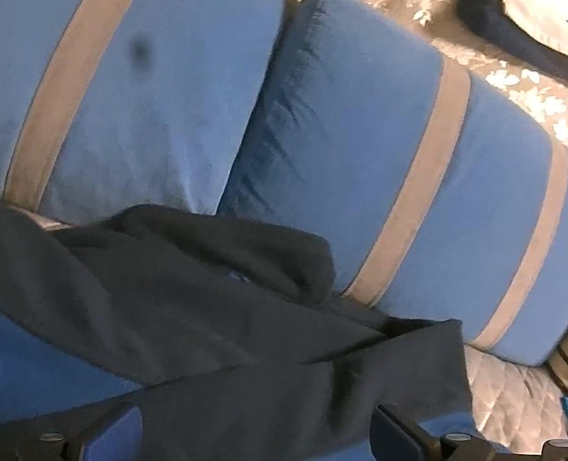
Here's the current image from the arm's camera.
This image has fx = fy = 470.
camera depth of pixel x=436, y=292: 21.9 inches
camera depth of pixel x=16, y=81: 13.6 inches
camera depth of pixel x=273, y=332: 15.8 inches
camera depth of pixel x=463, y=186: 20.7 inches
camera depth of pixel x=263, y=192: 18.7 inches
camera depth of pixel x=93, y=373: 10.2 inches
